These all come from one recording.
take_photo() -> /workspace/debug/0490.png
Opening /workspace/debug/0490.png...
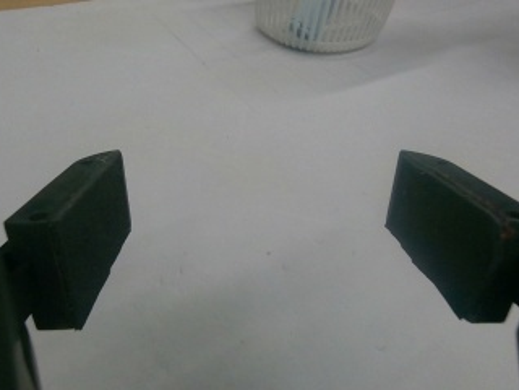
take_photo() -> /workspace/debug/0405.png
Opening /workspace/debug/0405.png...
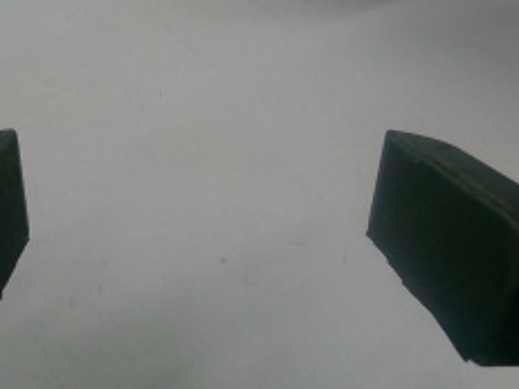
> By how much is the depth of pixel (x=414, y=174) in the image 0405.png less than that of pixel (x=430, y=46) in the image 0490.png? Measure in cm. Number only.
26.4
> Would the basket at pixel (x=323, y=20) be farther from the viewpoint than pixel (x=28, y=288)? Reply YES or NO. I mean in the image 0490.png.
YES
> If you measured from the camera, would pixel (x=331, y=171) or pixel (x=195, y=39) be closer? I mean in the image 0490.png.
pixel (x=331, y=171)
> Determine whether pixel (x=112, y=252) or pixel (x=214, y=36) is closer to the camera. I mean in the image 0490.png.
pixel (x=112, y=252)
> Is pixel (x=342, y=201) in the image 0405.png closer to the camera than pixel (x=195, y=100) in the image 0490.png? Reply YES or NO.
YES
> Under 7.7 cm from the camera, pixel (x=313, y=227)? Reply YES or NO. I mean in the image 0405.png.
NO
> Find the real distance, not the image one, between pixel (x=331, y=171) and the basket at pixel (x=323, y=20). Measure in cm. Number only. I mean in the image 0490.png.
15.1
